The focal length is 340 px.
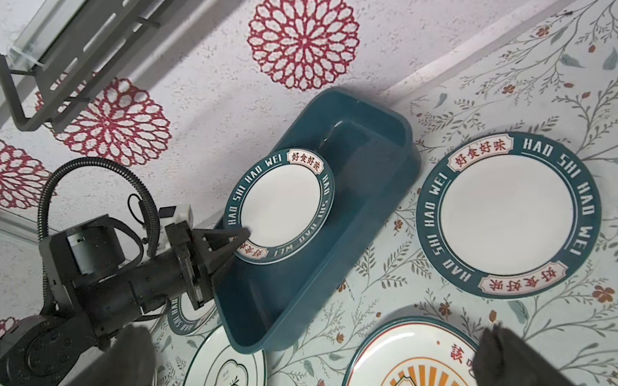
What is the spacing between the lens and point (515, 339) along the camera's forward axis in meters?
0.089

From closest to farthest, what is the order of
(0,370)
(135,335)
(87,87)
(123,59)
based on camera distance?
(135,335)
(0,370)
(123,59)
(87,87)

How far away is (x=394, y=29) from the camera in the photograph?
0.496m

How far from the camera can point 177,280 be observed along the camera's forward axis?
0.444 metres

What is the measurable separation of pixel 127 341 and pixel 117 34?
1.170 ft

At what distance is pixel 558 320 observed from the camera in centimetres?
30.6

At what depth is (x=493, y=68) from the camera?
45.8cm

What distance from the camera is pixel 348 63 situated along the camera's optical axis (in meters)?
0.538

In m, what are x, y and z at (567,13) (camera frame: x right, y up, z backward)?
(0.346, 0.224, -0.416)

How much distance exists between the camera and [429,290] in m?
0.394

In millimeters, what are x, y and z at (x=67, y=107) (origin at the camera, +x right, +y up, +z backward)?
(-325, 110, -466)

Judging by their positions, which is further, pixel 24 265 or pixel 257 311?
pixel 24 265

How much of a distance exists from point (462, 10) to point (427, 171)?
23.7 centimetres

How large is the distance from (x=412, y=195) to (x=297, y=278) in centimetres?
20.5

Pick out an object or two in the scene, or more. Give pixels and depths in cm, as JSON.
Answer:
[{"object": "matching lettered plate", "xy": [508, 214], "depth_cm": 36.9}]

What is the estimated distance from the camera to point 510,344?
88mm

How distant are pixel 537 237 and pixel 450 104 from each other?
0.715ft

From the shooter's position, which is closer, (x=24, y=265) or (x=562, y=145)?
(x=562, y=145)
